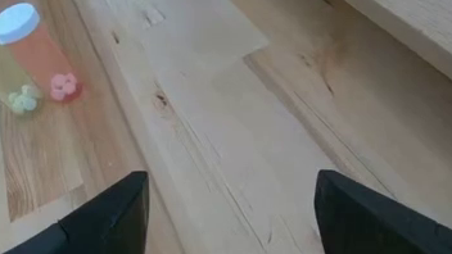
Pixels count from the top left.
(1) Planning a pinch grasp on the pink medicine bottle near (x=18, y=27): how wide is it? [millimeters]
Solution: 23
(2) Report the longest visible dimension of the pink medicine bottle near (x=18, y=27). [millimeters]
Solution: 64
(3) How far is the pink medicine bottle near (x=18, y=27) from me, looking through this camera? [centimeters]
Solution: 22.3
